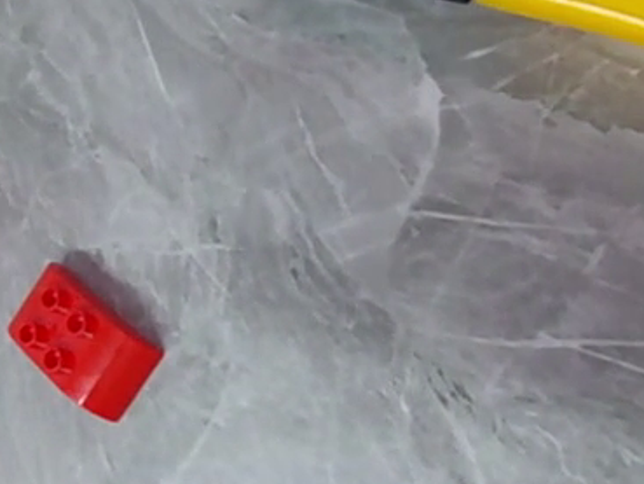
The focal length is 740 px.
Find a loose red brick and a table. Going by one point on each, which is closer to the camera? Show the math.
Loose red brick: pixel (84, 339), depth: about 26.0 cm
Table: pixel (582, 275), depth: about 21.5 cm
Comparison: 21.5 < 26.0
Answer: table
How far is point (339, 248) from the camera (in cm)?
25.1
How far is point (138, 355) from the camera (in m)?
0.26
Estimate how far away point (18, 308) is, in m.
0.30
